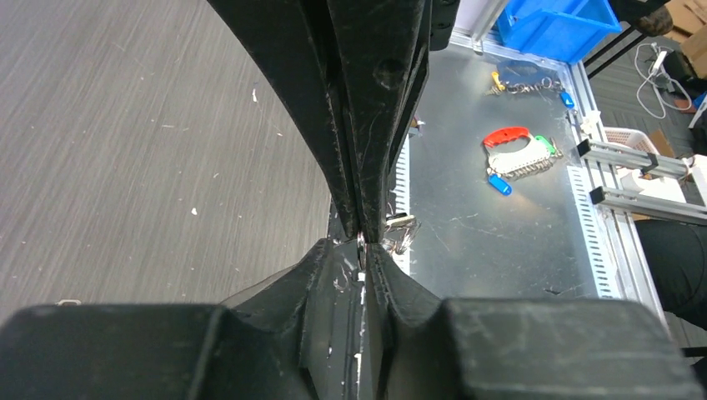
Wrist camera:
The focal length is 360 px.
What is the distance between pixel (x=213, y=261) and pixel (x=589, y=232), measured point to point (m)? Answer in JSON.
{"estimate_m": 0.65}
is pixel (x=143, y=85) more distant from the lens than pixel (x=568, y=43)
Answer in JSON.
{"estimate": false}
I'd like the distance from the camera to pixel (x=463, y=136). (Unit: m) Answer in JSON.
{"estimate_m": 0.69}
